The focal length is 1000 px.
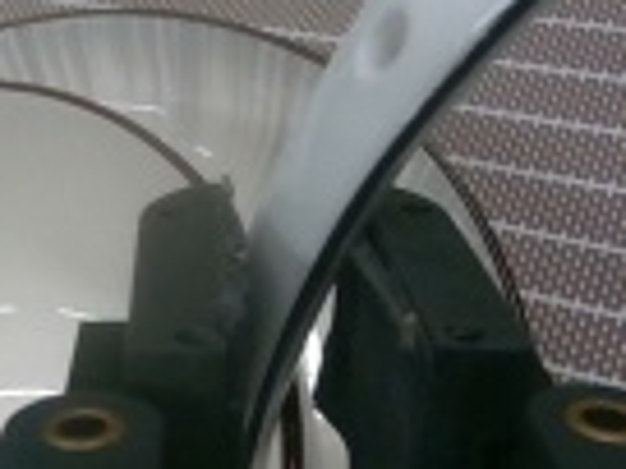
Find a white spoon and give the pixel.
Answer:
(393, 75)

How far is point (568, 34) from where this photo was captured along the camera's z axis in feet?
0.710

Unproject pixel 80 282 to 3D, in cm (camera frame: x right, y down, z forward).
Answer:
(-3.9, 0.8, 16.3)

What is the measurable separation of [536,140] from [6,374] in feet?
0.368

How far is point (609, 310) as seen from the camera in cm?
18.5

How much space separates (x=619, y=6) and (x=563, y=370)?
0.083m

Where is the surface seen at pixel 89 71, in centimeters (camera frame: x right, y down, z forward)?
(-4.7, -3.5, 20.7)

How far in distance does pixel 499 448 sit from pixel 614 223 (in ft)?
0.406

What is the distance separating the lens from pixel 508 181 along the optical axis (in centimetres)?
20.2

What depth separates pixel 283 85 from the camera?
189 mm

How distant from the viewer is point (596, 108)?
0.206 meters

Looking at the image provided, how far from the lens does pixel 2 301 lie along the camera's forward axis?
6.51 inches

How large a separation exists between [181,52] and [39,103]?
0.067 meters

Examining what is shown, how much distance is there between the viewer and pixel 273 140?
0.194 m

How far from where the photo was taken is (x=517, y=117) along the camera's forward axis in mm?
209
